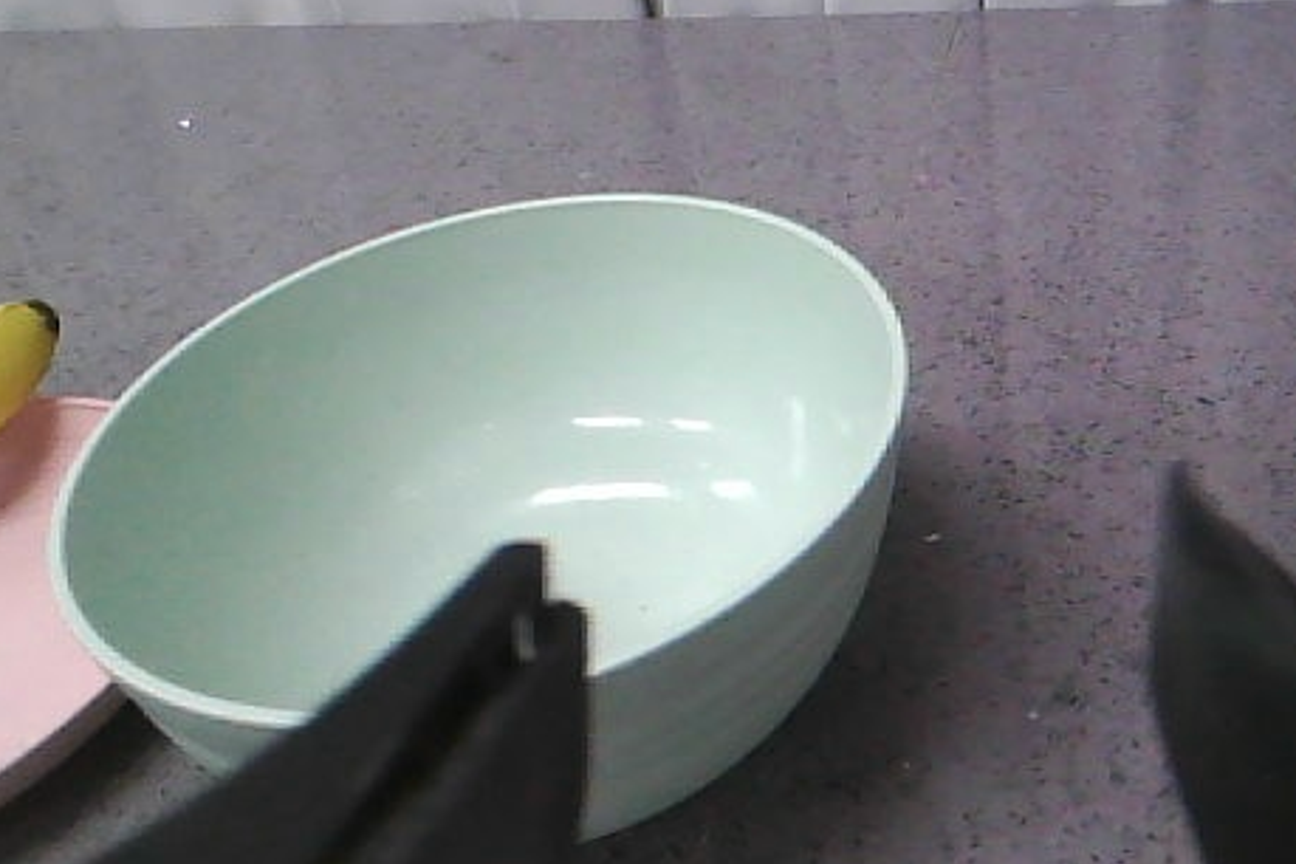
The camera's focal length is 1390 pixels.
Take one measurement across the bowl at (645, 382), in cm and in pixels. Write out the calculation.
Actual size ~ 19.3 cm
Edges: (106, 420), (870, 558)
Apparent size = sqrt((870 - 106)**2 + (558 - 420)**2) = 776 px
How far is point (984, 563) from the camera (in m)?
0.407
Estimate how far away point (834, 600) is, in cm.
30.3
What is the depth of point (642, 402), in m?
0.433
